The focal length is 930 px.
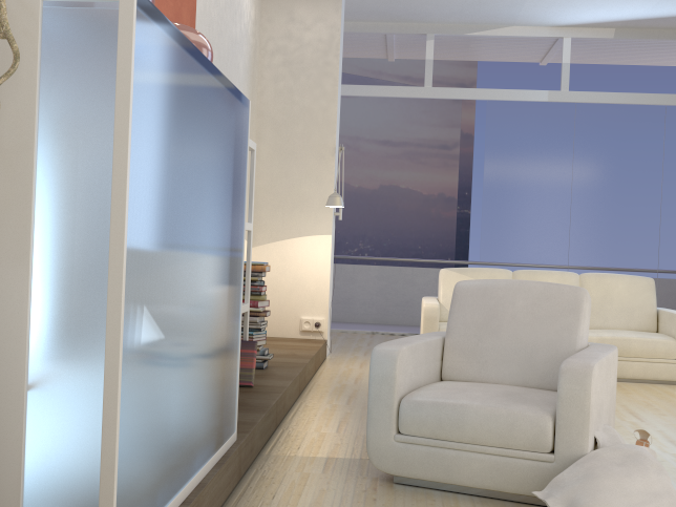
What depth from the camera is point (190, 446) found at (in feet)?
9.70

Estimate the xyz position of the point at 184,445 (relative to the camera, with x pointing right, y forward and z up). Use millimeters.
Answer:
(-476, 2866, -594)

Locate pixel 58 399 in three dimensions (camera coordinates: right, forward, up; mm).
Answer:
(-656, 2168, -342)

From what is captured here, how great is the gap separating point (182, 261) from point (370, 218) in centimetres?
1384

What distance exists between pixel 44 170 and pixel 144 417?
2.24ft

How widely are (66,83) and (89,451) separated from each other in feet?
2.83

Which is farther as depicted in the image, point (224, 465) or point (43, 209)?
point (224, 465)

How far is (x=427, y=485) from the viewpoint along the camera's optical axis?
3.83 m

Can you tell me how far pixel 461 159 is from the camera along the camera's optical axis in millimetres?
18342

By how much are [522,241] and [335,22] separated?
3.76 m

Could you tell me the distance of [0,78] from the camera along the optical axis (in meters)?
2.04

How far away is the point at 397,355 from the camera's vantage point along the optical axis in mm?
3879

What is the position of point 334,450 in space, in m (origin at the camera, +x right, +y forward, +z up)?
(-0.02, 4.46, -0.95)

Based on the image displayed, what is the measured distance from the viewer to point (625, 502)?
10.9 feet

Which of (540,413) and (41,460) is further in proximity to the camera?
(540,413)

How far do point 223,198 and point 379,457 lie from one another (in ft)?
4.34

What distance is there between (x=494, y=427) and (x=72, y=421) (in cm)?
198

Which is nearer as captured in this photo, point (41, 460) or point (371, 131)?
point (41, 460)

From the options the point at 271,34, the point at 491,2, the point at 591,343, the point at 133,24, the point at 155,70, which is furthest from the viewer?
the point at 491,2

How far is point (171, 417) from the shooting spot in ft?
8.82

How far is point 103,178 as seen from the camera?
2.16 meters

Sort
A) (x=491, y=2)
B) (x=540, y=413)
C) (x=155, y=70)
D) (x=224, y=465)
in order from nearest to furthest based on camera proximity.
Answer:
(x=155, y=70) → (x=224, y=465) → (x=540, y=413) → (x=491, y=2)

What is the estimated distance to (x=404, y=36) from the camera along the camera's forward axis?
36.0 feet
